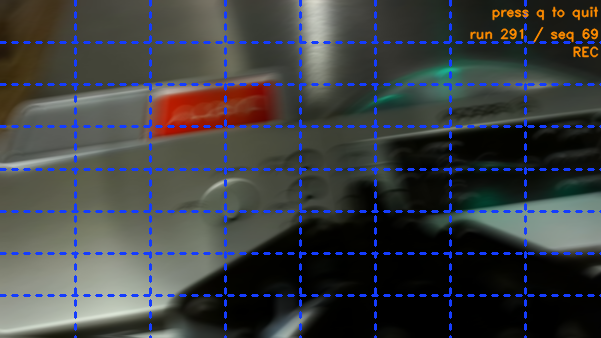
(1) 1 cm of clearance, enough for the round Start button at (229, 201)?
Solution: No
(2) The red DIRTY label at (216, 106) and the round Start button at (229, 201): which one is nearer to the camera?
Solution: The round Start button
